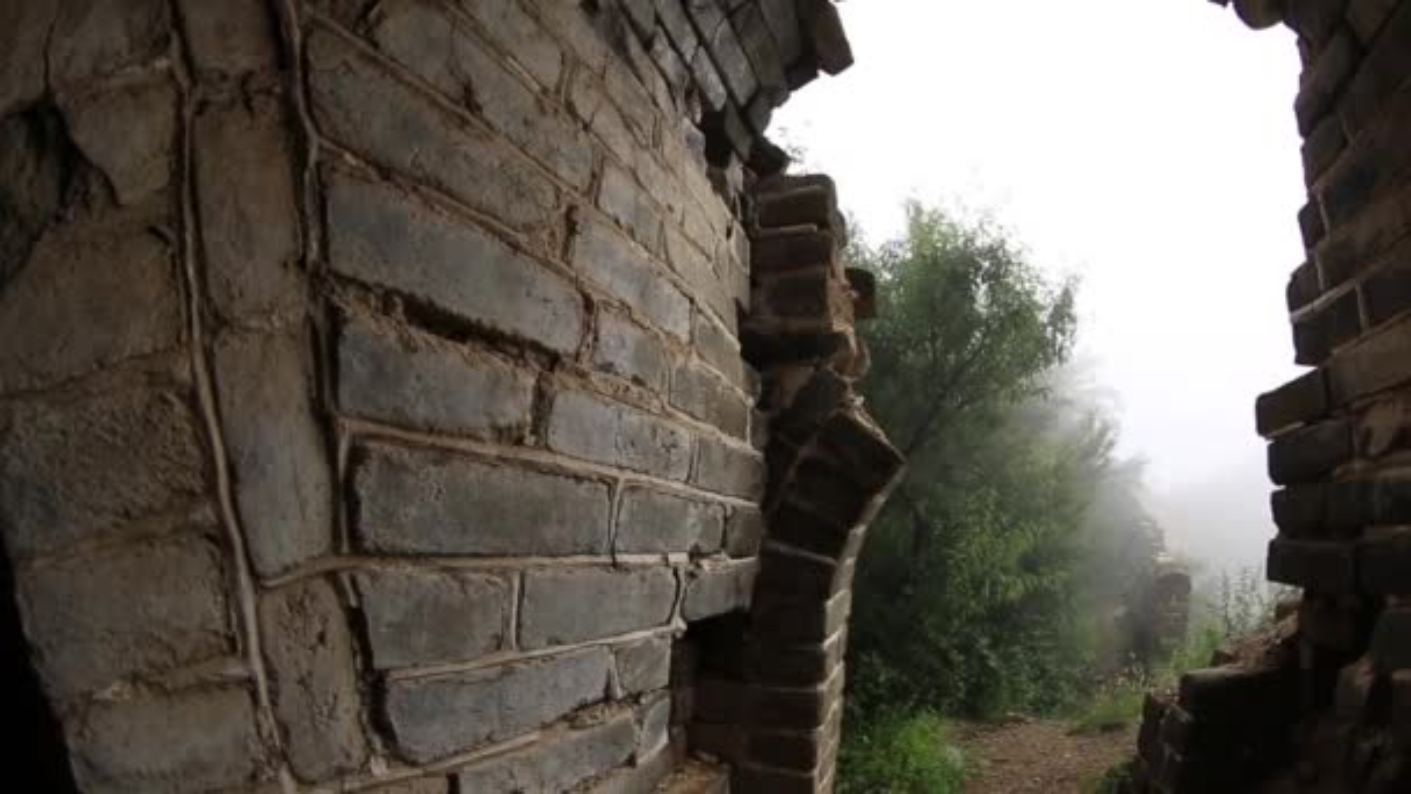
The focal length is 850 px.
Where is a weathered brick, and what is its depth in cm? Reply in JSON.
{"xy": [446, 265], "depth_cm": 100.1}
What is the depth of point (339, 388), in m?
0.866
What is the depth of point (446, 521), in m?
0.983
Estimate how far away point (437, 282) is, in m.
0.987
